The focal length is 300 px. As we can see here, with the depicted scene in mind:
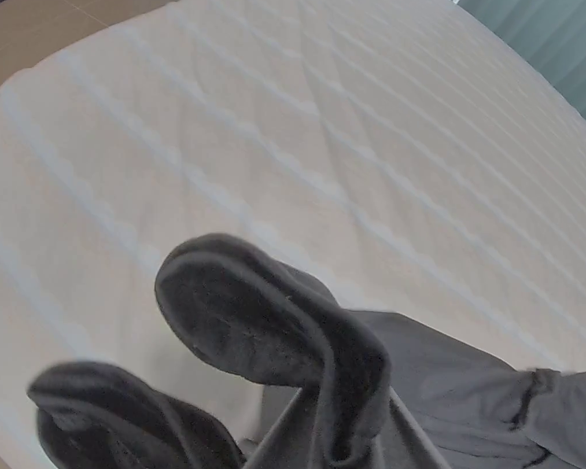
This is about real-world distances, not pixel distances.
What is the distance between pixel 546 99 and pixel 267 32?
899 mm

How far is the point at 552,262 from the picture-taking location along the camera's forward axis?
0.347 m

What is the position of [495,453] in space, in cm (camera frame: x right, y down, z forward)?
(17.4, 20.4, 19.7)

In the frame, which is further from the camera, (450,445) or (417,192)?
(417,192)

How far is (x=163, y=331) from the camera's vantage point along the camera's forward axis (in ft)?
0.671

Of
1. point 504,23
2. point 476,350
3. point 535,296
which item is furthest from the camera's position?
point 504,23

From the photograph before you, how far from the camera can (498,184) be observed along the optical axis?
383 millimetres

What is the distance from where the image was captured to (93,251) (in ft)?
0.694

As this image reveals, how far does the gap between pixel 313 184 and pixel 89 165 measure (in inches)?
8.10

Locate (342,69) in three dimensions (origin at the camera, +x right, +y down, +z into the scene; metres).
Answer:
(0.065, -0.237, 0.391)

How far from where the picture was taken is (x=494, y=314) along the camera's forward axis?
281 millimetres

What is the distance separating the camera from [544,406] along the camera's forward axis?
228mm

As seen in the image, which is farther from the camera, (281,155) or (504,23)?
(504,23)

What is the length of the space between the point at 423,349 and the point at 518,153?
0.455m

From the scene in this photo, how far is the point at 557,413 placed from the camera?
0.227 metres

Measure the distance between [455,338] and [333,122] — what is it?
0.270 meters

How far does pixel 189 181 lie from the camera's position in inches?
10.19

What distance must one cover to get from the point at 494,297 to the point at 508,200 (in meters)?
0.175

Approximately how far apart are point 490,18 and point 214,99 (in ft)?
4.832

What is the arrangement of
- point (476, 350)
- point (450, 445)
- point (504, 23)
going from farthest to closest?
point (504, 23) → point (476, 350) → point (450, 445)

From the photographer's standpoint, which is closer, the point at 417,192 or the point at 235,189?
the point at 235,189

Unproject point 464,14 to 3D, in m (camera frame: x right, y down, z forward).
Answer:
(0.579, -0.790, 0.793)

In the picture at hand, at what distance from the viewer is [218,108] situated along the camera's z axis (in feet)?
0.994
